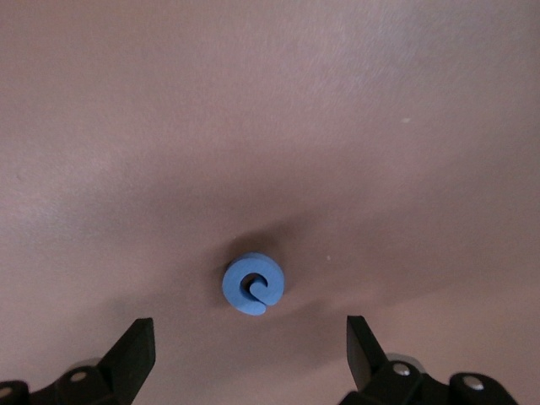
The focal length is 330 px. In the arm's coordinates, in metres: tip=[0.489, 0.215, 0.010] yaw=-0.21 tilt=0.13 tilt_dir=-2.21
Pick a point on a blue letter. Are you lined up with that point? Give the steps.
Blue letter: pixel (253, 284)
Where the gripper would land: (252, 313)
Offset right in the picture ~ 0.002 m
Offset up in the picture ~ 0.017 m
Picture right, in the arm's axes = (cos(yaw), sin(yaw)) = (cos(-0.21), sin(-0.21)) = (0.978, -0.208)
Picture up, in the arm's axes = (-sin(yaw), cos(yaw)) = (0.208, 0.978)
Move = offset right * picture right + offset up * picture up = 0.002 * (0.978, -0.208) + 0.017 * (0.208, 0.978) = (0.005, 0.016) m
Target = tip + move = (0.489, 0.215) + (0.005, 0.016) = (0.494, 0.231) m
Length of the move = sqrt(0.005**2 + 0.016**2) = 0.017 m
Lined up (within 0.02 m)? 0.017 < 0.02, so yes
